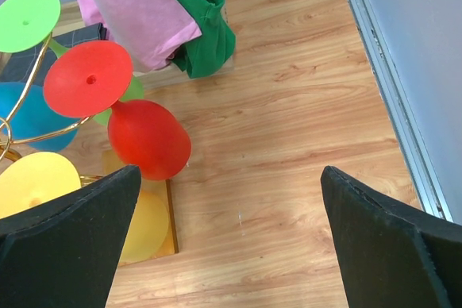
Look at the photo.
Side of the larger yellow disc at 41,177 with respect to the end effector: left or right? left
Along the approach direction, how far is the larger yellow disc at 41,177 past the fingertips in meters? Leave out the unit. 0.039
